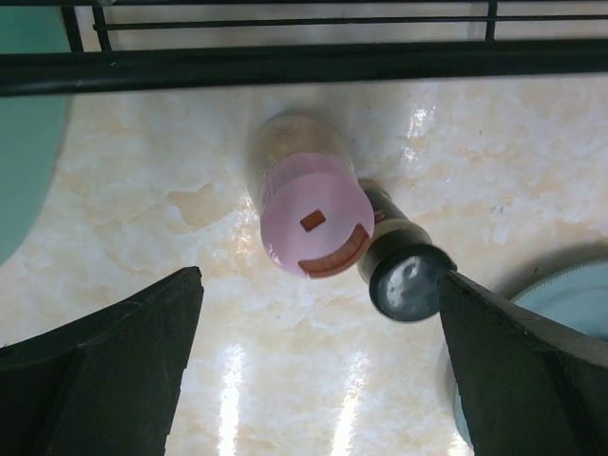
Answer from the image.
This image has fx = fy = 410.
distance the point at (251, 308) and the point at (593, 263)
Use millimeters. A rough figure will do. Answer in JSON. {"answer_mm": 256}
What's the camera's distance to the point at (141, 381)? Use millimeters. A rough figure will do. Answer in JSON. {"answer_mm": 101}
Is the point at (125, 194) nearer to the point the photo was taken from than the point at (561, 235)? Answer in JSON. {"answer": true}
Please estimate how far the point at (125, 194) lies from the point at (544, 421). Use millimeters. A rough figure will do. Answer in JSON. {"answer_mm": 249}
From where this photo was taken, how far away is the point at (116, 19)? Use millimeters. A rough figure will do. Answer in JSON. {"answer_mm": 220}
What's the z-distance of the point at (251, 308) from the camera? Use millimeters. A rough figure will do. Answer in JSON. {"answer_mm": 303}
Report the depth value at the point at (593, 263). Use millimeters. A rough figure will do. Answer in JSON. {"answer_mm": 296}
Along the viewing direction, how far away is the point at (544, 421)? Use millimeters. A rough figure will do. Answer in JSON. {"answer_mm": 78}
